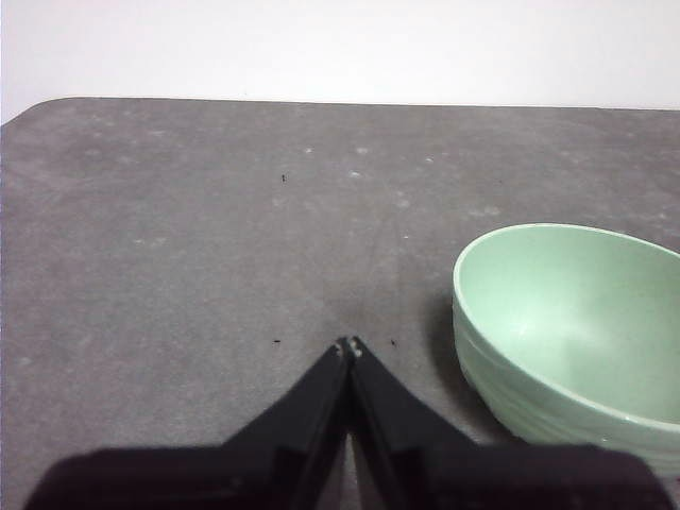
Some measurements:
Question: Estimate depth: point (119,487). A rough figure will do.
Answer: 5 cm

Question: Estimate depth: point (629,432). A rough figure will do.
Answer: 18 cm

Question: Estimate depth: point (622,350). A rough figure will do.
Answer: 29 cm

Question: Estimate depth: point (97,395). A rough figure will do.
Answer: 26 cm

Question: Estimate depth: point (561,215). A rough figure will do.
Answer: 47 cm

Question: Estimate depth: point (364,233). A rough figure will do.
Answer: 42 cm

